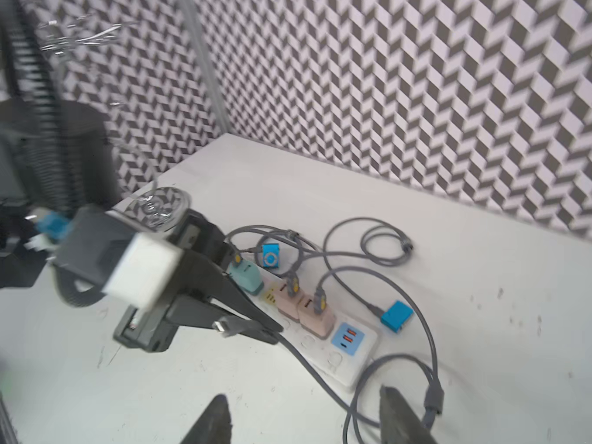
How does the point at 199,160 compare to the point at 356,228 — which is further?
the point at 199,160

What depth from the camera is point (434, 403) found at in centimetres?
33.3

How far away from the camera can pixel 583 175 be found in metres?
0.428

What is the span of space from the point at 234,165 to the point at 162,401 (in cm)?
55.0

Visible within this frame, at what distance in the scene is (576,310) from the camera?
1.342ft

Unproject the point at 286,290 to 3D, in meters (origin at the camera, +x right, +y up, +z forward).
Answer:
(-0.013, -0.090, 0.397)

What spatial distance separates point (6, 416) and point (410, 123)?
75.2cm

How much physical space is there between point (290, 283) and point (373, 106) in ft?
1.208

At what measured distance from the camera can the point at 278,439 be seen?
1.070ft

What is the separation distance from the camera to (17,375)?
0.409 meters

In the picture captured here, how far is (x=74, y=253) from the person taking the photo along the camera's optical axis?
128mm

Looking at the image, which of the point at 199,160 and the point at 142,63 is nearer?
the point at 142,63

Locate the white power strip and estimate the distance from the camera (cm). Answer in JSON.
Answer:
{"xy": [352, 368], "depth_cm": 35.4}

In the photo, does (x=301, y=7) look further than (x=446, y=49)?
Yes

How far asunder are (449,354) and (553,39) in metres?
0.383

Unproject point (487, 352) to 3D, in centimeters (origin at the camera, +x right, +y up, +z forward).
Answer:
(24.2, -15.6, 37.7)

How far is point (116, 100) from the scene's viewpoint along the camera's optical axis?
682mm

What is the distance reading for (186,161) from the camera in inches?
32.26
